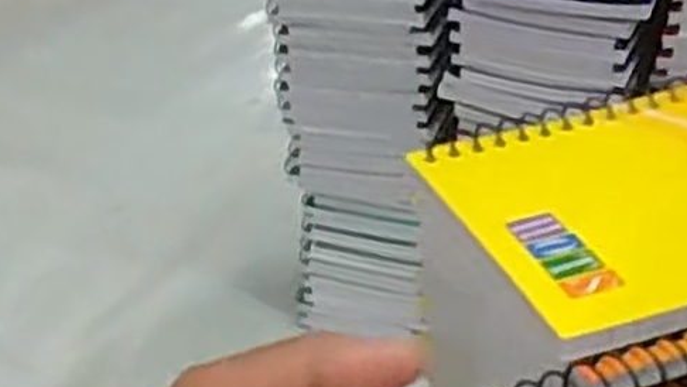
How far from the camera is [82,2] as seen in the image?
52.12 inches

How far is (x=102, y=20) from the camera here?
126.3 centimetres

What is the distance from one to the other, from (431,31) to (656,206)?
34.3 centimetres

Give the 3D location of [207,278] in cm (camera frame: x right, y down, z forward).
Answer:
(-9.7, 6.2, 77.3)

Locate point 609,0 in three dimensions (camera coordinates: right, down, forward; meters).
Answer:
(0.123, -0.088, 0.497)

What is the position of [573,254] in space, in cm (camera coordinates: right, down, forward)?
(4.9, 1.3, 22.6)

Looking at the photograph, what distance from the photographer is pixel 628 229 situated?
0.232m

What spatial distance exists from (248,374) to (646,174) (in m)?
0.107

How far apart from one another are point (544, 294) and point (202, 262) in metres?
0.597

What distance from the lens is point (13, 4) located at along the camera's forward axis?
4.322ft

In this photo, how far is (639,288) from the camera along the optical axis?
215 millimetres

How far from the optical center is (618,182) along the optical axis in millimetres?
249

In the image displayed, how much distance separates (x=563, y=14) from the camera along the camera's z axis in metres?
0.510

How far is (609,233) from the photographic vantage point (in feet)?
0.758

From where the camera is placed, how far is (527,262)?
0.223 metres
